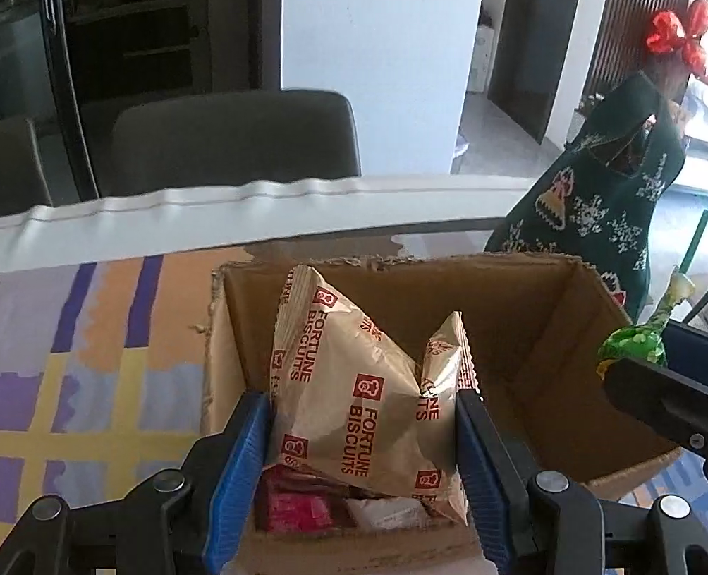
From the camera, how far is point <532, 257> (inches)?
About 10.1in.
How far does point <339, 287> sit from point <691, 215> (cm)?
About 298.0cm.
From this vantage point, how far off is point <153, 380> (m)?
About 0.345m.
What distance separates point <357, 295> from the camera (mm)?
About 255mm.
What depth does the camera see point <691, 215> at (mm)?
About 2182mm.
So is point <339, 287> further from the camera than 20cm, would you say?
Yes.
